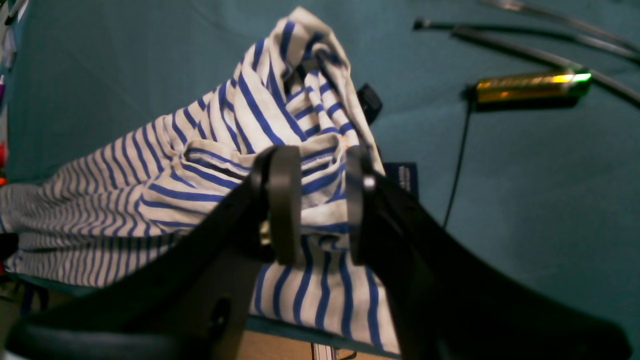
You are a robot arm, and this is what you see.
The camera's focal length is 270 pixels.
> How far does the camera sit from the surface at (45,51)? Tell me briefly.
Estimated at 40.2 cm.
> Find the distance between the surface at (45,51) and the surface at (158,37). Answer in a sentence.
My estimate is 26.3 cm.
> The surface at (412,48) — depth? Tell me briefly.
18.0 cm, roughly.
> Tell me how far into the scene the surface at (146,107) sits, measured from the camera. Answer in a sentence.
It's roughly 30.2 cm from the lens.
